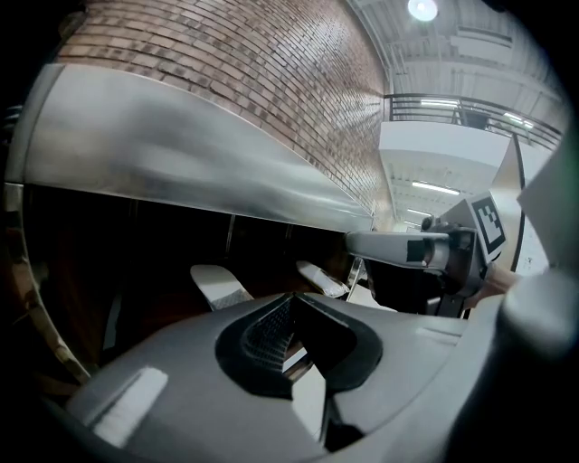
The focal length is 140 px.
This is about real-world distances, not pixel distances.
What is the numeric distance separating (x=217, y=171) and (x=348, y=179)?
159.7 centimetres

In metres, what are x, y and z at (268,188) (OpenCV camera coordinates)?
(-0.021, -0.039, 0.127)

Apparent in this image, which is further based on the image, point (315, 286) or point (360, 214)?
point (315, 286)

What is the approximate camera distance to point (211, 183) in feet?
0.29

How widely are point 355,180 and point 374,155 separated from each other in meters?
0.88

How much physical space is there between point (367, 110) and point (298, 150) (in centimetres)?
161.6

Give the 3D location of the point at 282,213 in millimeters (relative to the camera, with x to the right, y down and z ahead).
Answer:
(-8, -16, 149)

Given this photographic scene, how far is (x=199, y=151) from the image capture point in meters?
0.08

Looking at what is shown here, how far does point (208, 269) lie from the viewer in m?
0.36

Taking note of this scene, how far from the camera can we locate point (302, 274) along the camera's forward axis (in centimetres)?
53.4

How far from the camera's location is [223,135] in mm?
84

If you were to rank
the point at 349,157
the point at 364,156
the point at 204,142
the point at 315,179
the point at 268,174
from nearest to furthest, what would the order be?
the point at 204,142
the point at 268,174
the point at 315,179
the point at 349,157
the point at 364,156

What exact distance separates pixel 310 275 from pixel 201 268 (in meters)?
0.39

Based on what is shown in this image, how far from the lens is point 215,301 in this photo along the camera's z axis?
0.26 metres

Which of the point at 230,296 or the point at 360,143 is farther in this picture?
the point at 360,143

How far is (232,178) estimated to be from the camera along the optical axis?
0.330ft

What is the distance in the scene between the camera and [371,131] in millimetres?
1610

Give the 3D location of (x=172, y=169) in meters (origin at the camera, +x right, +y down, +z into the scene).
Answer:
(-0.077, -0.039, 0.069)

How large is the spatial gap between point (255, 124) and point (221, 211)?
2.266 ft

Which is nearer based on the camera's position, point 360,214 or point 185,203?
point 185,203

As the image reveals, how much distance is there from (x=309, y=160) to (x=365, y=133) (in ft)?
4.24

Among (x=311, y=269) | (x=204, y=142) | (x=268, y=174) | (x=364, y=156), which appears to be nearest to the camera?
(x=204, y=142)

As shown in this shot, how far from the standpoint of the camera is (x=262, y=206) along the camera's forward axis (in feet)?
0.42
